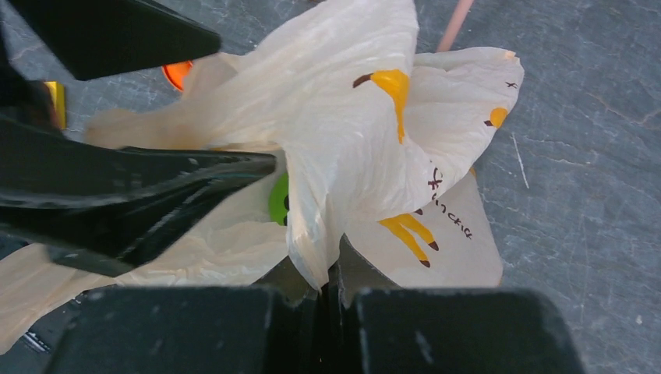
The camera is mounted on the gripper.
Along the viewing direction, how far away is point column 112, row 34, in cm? 15.9
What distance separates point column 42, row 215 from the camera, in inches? 3.5
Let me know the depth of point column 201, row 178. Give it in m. 0.129
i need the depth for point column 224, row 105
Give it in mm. 149
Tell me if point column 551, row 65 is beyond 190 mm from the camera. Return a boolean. true
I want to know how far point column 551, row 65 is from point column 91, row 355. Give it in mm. 523
